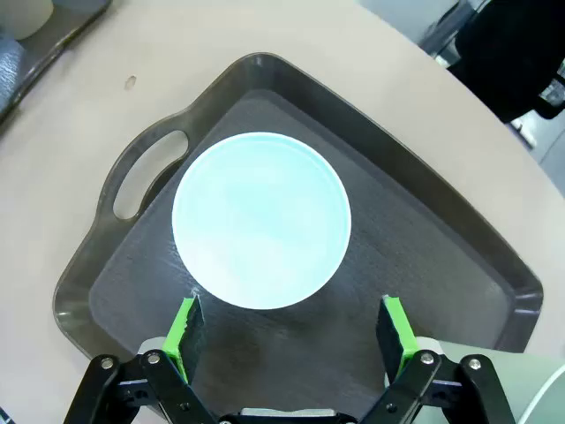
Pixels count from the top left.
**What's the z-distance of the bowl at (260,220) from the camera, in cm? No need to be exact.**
20 cm

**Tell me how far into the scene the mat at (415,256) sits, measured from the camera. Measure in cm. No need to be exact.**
26 cm

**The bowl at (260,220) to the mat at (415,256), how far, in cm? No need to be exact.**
15 cm

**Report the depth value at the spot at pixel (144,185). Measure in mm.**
243 mm

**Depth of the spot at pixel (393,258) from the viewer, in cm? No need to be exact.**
26 cm

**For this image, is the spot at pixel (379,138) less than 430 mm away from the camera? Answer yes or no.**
yes

